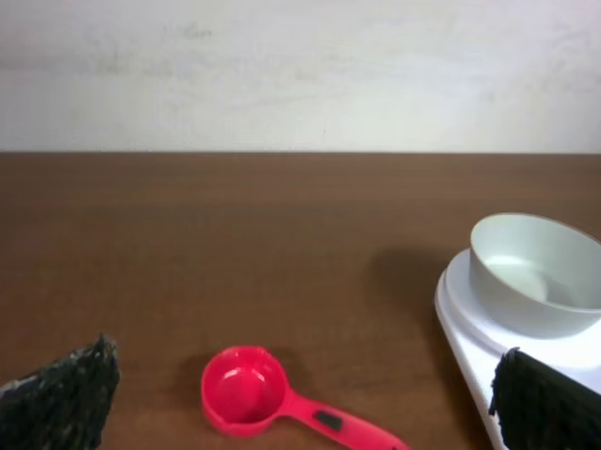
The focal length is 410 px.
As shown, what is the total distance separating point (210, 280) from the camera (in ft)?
1.313

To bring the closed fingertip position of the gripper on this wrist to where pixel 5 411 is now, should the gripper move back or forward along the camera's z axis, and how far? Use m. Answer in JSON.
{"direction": "back", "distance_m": 0.031}

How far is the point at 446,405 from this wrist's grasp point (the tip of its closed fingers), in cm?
25.6

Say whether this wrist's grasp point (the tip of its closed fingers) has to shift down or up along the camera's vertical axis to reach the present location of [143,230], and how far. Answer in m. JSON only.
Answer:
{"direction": "up", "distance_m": 0.028}

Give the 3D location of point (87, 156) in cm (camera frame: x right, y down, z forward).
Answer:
(-30.8, -9.9, 59.4)

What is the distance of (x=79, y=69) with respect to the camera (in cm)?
55.0

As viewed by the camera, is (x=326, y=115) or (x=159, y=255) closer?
(x=159, y=255)

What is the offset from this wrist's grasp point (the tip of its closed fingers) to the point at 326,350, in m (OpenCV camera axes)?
(0.020, 0.071, 0.243)

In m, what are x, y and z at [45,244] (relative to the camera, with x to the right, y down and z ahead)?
(-0.267, 0.020, 0.431)

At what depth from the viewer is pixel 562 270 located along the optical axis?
357 millimetres

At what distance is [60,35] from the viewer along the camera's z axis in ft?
1.721

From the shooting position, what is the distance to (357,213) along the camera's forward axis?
51.3 cm

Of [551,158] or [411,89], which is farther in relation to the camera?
[551,158]

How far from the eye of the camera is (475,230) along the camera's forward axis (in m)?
0.343

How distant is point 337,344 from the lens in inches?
13.58

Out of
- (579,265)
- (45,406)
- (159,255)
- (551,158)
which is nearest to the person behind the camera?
(45,406)

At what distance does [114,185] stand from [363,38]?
1.289 ft

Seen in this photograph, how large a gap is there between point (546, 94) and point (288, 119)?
0.421 meters

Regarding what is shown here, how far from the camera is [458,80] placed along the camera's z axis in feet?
2.019

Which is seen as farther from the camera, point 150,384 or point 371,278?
point 371,278

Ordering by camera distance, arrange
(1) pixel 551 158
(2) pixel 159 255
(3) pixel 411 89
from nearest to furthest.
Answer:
(2) pixel 159 255 → (3) pixel 411 89 → (1) pixel 551 158

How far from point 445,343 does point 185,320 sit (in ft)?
0.746

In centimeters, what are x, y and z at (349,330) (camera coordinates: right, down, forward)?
(4.4, 9.3, 35.7)

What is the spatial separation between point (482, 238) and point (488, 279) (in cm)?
6.2

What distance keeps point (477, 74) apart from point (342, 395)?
531 mm

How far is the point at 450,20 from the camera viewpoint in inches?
22.25

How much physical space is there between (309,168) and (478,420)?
1.329ft
